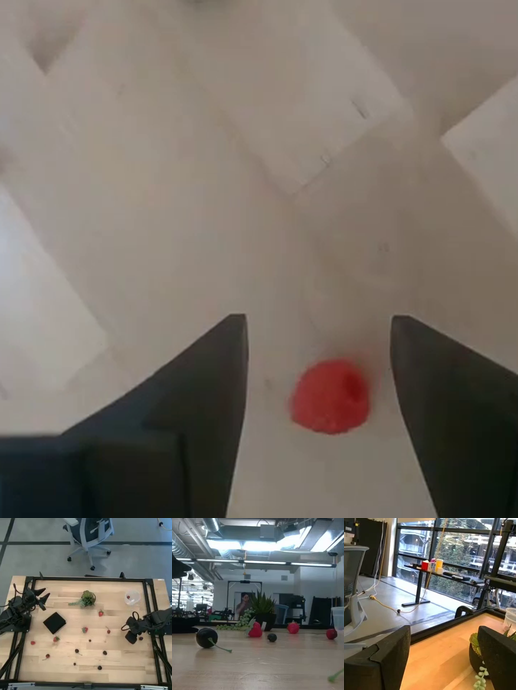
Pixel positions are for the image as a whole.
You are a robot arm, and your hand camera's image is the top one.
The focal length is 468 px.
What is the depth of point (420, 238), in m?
0.130
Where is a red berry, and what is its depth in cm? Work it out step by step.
Position in the image: (330, 399)
Edge pixels: (291, 395), (368, 395)
Size in the image = 368 - 291 = 77 px
True size ≈ 2.4 cm
Distance from the camera = focal length · true size / size in the image = 468 · 2.4 / 77 = 14.6 cm
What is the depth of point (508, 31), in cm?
11.8
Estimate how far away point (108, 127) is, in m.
0.160
